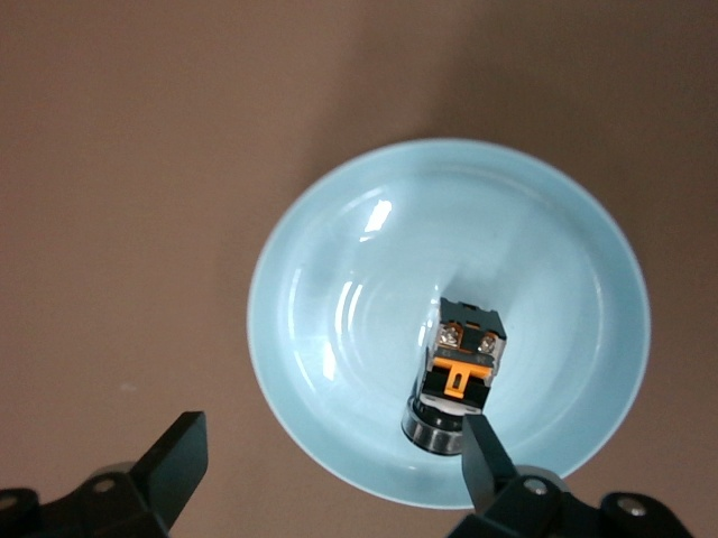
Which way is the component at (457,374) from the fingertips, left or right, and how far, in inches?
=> right: 2.0 inches
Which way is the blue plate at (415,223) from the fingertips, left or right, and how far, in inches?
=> right: 1.4 inches
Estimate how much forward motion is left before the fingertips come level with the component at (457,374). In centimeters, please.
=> approximately 2.8 centimeters
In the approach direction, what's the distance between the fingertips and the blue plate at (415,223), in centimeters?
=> approximately 4.9 centimeters
